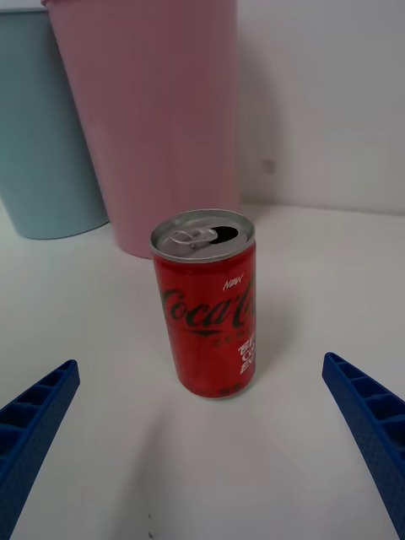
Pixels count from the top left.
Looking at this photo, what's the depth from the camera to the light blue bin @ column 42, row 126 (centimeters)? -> about 33.8 centimeters
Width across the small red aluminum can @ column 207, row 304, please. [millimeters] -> about 48 millimeters
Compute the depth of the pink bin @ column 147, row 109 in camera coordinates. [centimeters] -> about 26.3 centimeters
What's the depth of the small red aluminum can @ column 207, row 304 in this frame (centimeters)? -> about 15.5 centimeters
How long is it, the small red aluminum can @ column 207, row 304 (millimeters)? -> about 110 millimeters
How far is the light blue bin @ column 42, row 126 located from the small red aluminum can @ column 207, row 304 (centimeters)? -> about 29.6 centimeters
